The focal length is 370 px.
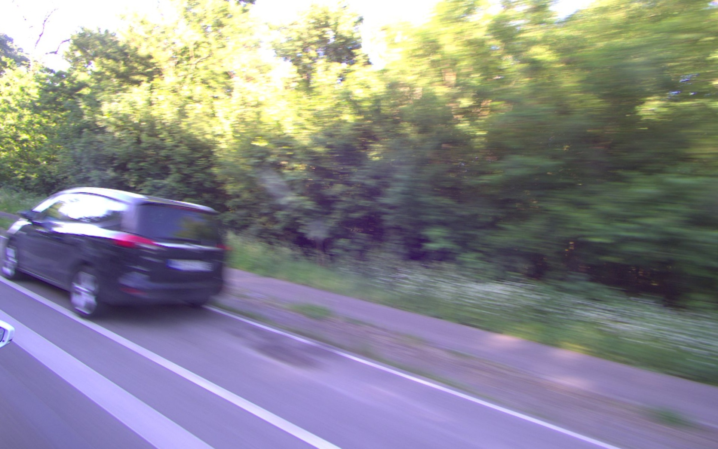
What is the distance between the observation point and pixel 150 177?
16.9 meters

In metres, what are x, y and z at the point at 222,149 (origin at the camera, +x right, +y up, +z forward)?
(-6.26, 3.69, 16.71)

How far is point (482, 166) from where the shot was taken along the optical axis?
1017 centimetres

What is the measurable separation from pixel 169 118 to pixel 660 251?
1728cm

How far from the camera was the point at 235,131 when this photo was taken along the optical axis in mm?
13954

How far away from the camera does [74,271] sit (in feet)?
16.0

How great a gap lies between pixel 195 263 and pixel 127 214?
1004mm

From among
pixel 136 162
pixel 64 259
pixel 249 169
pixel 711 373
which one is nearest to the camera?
pixel 64 259

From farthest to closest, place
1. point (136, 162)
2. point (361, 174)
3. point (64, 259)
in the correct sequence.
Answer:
point (136, 162) > point (361, 174) > point (64, 259)

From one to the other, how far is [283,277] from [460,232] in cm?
517

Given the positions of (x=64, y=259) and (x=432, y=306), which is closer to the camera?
(x=64, y=259)

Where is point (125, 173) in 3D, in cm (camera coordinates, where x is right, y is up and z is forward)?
(-1149, 285, 1799)

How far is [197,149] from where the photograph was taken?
16.7 m

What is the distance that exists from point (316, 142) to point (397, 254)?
13.8 ft

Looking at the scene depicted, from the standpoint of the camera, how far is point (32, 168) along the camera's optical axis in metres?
28.2

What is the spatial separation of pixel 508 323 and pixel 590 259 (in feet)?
8.40

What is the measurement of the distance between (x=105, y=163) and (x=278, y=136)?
1046 cm

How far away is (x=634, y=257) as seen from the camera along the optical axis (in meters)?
7.53

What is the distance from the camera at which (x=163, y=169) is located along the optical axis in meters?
18.3

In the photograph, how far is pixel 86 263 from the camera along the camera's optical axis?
16.3 ft

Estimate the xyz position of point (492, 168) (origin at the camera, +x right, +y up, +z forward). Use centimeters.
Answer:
(343, 164, 957)

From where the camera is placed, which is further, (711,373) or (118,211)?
(711,373)

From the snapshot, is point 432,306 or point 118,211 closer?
point 118,211
